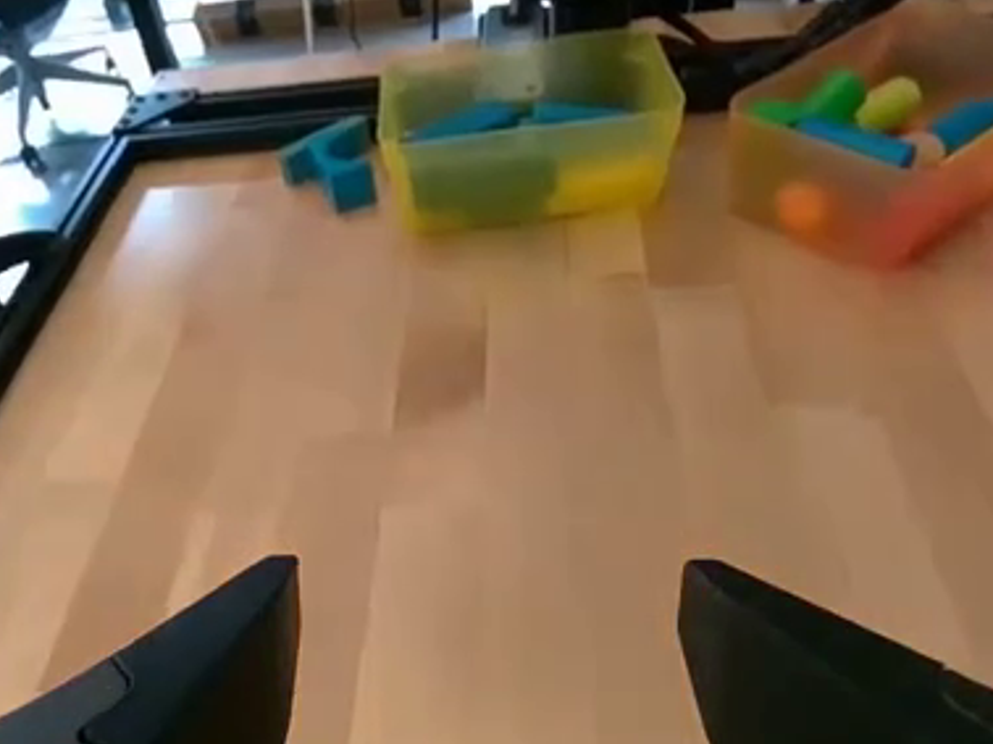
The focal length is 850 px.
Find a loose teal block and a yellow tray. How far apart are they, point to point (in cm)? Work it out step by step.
Loose teal block: at (329, 156), depth ~ 60.7 cm
Yellow tray: at (531, 130), depth ~ 49.9 cm
Difference in the image plane ~ 12.9 cm
Depth difference = 60.7 - 49.9 = 10.8 cm
Straight-line distance = sqrt(difference in the image plane**2 + depth difference**2) = sqrt(12.9**2 + 10.8**2) = 16.8 cm
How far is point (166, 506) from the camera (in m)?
0.425
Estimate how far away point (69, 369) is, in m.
0.513
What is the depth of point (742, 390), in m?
0.422
